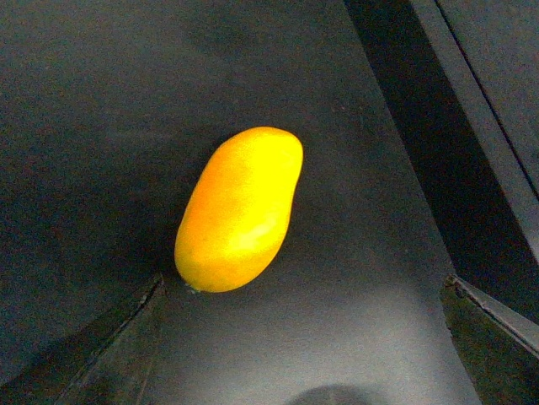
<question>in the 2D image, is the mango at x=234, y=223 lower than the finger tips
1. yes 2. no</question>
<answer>2</answer>
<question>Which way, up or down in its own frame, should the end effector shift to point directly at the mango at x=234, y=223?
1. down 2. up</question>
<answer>1</answer>
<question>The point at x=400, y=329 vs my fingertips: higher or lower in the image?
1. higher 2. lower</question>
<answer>2</answer>
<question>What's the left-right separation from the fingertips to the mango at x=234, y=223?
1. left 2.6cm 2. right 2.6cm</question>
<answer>1</answer>
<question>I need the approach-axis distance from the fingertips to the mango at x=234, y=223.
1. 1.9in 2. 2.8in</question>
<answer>2</answer>
